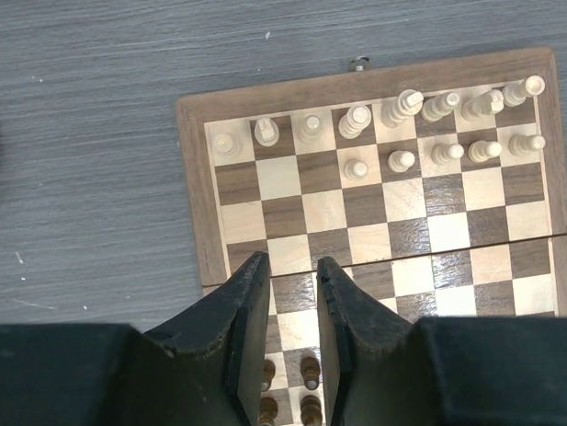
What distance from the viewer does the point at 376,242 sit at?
300 mm

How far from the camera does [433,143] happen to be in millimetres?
296

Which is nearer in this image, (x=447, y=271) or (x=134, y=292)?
(x=447, y=271)

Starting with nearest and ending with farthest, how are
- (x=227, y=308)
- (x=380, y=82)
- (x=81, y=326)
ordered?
(x=81, y=326) → (x=227, y=308) → (x=380, y=82)

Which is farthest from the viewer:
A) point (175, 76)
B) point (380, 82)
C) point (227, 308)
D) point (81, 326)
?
point (175, 76)

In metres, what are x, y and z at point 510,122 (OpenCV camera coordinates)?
(0.172, -0.068, 0.293)

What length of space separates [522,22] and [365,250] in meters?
0.226

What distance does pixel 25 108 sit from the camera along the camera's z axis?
1.070ft

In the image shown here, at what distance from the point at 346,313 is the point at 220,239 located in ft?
0.740

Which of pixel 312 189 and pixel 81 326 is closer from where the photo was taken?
pixel 81 326

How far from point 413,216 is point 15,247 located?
1.060 ft

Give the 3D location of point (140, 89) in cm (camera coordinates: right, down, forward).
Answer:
(-11.5, -9.9, 32.4)

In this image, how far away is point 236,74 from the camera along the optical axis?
12.65 inches

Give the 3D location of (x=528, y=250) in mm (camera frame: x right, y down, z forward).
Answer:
(189, 29, 297)

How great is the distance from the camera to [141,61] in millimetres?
322

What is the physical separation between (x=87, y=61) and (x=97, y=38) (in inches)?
0.79

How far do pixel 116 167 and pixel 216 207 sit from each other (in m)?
0.095

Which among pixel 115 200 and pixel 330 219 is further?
pixel 115 200

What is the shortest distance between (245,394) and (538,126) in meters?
0.310

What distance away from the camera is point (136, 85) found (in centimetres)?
32.3

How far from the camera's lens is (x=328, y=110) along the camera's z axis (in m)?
0.296

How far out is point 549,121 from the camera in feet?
0.959

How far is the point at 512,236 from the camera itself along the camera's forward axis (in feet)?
0.975
